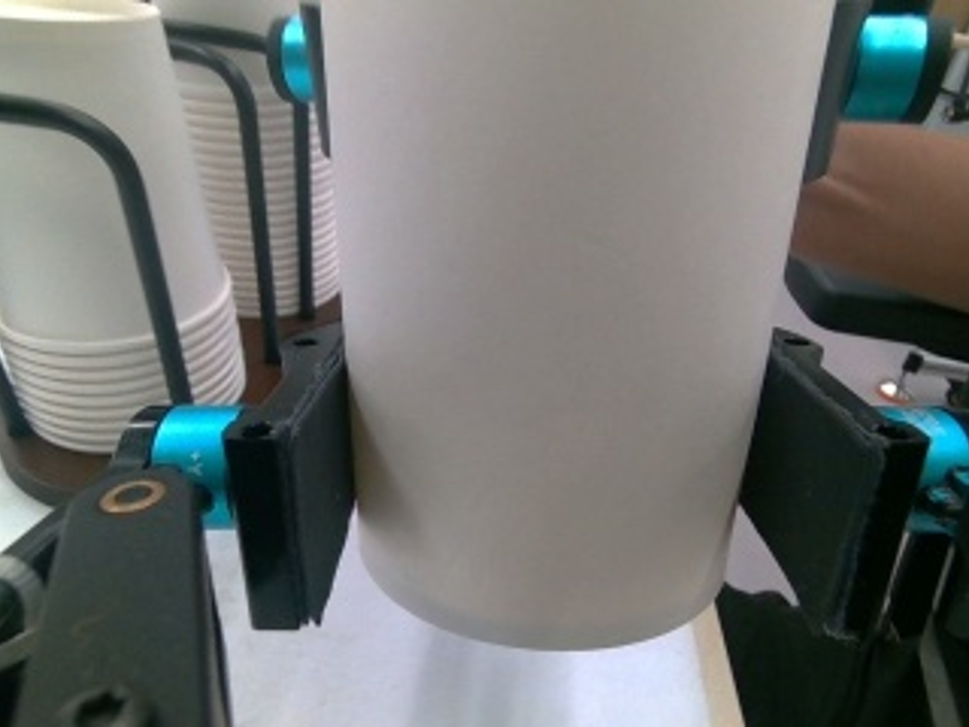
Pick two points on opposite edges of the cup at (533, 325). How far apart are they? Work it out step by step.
Physical size: about 5.4 cm
Opposite edges: (343, 325), (770, 325)
Apparent size = 770 - 343 = 427 px
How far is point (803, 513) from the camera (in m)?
0.085
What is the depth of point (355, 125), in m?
0.076
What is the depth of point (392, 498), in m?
0.089
